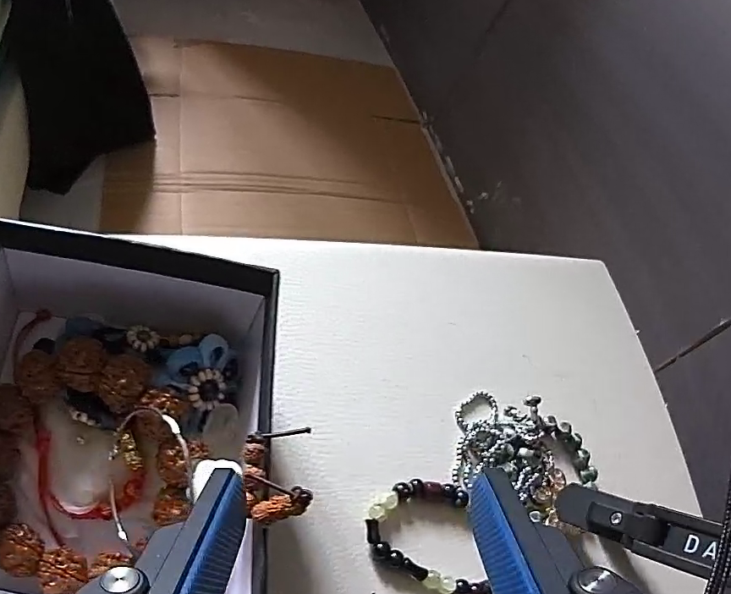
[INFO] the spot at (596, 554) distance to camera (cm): 23
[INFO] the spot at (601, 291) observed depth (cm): 34
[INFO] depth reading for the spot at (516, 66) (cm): 91
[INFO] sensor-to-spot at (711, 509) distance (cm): 55
